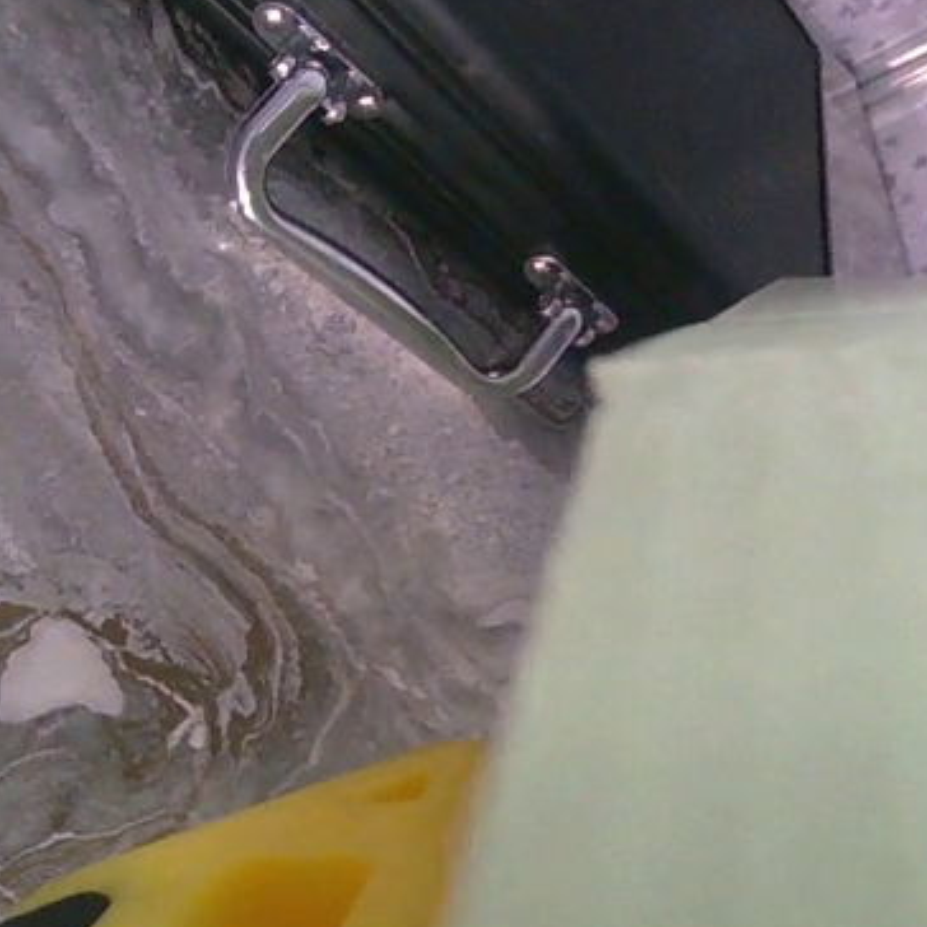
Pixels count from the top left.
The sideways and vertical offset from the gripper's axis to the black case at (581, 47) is 0.009 meters to the left and 0.046 meters up.
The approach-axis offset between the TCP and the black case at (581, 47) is 0.211 meters.
